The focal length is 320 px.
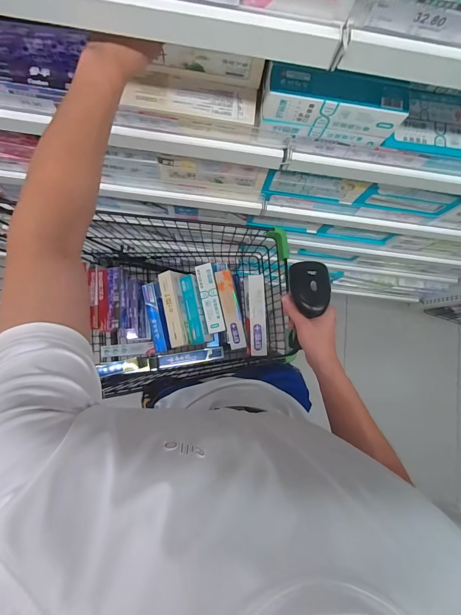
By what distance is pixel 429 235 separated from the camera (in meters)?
0.86

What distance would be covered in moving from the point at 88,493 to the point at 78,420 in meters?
0.06

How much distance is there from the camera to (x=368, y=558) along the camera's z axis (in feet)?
0.65

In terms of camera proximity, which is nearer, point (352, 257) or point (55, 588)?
point (55, 588)

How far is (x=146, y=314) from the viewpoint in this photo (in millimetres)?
1024

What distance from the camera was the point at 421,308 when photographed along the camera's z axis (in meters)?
1.53

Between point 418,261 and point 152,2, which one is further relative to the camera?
point 418,261

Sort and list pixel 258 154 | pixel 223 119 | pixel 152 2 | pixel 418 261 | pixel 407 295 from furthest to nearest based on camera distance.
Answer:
1. pixel 407 295
2. pixel 418 261
3. pixel 258 154
4. pixel 223 119
5. pixel 152 2

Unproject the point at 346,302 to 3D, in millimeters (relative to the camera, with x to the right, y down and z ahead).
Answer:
(571, -23, 1570)

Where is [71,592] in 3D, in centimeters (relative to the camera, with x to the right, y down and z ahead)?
(-8.1, 14.5, 16.2)

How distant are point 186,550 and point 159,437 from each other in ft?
0.32

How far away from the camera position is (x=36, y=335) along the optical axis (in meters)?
0.26

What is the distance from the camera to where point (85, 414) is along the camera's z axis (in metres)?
0.25

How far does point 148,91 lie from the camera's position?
19.79 inches

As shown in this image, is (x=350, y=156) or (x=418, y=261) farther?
(x=418, y=261)

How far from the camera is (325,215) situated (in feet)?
2.68

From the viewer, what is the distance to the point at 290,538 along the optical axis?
0.645ft

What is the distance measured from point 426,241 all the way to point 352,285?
1.637ft

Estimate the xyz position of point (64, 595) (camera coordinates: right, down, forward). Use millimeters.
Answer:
(-84, 145, 161)

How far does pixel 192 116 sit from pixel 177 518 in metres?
0.54

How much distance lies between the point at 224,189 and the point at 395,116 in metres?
0.37

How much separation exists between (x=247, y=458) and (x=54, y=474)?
5.92 inches

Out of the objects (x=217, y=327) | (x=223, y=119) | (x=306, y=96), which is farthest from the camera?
(x=217, y=327)
